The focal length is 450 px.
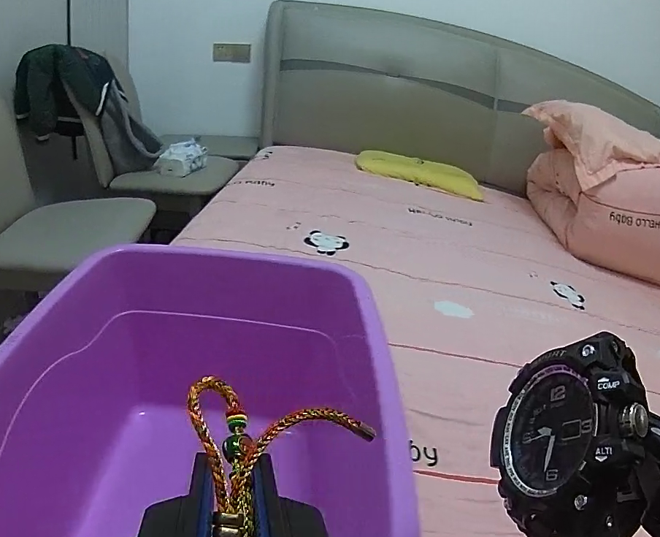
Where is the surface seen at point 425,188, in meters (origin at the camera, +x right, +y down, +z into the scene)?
(0.339, -0.283, 1.536)

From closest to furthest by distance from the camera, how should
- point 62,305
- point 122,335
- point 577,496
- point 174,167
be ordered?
point 577,496
point 62,305
point 122,335
point 174,167

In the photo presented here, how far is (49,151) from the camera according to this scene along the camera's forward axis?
1327 millimetres

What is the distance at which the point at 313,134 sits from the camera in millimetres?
1761

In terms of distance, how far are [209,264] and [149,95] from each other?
186.6cm

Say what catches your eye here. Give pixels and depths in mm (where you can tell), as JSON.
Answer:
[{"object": "pink bed sheet", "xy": [561, 335], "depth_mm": 767}, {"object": "watch", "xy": [569, 443], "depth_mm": 99}, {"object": "gold braided cord bracelet", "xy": [233, 443]}, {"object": "folded pink duvet", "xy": [627, 210]}]

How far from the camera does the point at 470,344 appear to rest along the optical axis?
0.679 meters

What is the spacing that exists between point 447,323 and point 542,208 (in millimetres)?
1072

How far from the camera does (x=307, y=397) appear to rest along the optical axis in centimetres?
43.2

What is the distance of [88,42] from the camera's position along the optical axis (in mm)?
1461

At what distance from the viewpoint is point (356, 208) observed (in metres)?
1.186

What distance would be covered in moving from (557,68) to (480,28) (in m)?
0.362

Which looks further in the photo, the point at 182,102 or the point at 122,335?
the point at 182,102

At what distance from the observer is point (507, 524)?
37.7 centimetres

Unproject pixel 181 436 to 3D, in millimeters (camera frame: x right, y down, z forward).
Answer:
(-148, 168, 409)

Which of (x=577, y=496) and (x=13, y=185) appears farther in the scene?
(x=13, y=185)

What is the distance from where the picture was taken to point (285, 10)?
1.627 metres

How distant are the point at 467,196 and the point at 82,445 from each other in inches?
58.80
